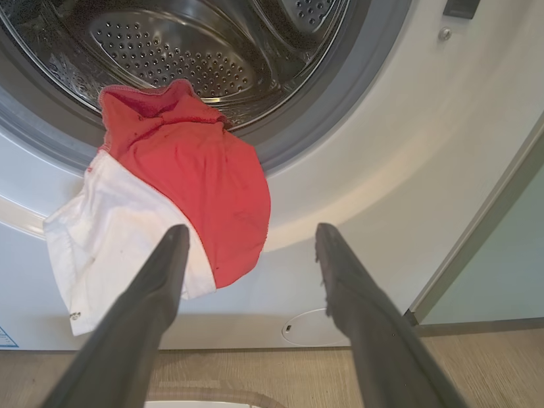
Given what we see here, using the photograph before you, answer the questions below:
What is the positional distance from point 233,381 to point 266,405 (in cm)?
17.6

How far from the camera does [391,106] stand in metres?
0.256

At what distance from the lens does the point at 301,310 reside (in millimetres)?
413

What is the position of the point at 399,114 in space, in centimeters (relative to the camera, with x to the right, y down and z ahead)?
(10.2, -7.1, 26.0)

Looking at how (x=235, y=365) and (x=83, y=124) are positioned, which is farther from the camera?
(x=235, y=365)

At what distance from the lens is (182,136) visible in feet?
0.837

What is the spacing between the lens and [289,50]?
0.544 meters

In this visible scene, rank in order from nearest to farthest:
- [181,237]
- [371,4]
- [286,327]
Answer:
1. [181,237]
2. [371,4]
3. [286,327]

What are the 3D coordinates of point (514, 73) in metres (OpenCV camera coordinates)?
(0.173, -0.093, 0.227)

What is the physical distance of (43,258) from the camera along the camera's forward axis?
307 millimetres

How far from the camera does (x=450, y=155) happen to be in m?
0.270

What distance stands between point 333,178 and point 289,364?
34.0 cm

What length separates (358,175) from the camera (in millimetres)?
294

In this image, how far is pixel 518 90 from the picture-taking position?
23.6 cm

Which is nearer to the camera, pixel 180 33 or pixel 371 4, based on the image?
pixel 371 4

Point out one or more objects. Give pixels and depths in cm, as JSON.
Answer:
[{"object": "washing machine", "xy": [435, 132], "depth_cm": 26.2}, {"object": "steel drum", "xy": [171, 53], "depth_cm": 53.3}]

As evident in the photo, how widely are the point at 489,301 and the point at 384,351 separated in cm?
48.9

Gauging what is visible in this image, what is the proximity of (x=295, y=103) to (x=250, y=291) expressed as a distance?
0.218 metres
